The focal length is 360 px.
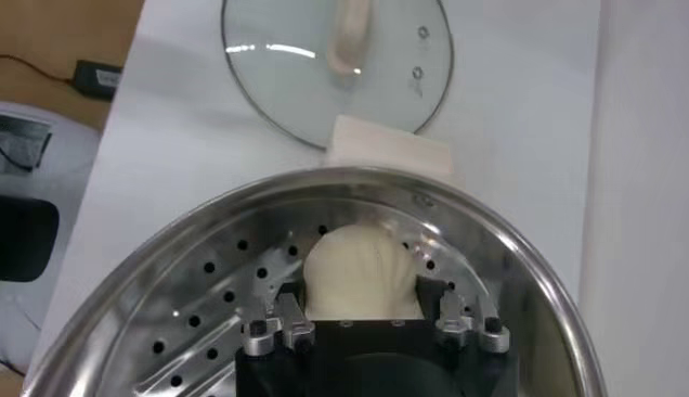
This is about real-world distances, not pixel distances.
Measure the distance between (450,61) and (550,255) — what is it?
0.894 feet

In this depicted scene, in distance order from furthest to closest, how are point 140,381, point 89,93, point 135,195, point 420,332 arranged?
point 89,93 > point 135,195 > point 140,381 > point 420,332

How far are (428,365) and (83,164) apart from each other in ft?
3.061

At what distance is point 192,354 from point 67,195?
0.754 metres

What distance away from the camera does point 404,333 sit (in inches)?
6.08

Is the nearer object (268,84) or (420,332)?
(420,332)

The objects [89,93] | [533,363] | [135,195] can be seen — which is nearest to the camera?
[533,363]

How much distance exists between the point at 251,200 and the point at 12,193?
84.6cm

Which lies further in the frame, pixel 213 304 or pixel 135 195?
pixel 135 195

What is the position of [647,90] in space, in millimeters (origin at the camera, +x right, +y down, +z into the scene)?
(377, -134, 441)

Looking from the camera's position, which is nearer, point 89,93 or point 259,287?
point 259,287

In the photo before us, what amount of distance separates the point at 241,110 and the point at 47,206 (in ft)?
2.125

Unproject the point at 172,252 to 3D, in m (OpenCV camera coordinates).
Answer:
(-0.107, 0.033, 0.224)

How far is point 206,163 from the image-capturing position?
0.386 m

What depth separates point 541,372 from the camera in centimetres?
22.3

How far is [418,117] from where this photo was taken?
0.435 meters

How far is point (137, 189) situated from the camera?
0.367 metres

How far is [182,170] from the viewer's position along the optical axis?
38.0 cm

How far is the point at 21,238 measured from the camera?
740 millimetres

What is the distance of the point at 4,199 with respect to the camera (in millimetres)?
732

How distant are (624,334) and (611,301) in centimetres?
3.9

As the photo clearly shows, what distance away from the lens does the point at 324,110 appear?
419mm

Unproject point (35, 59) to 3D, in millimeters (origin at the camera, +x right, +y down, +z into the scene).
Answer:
(-871, -392, 1019)
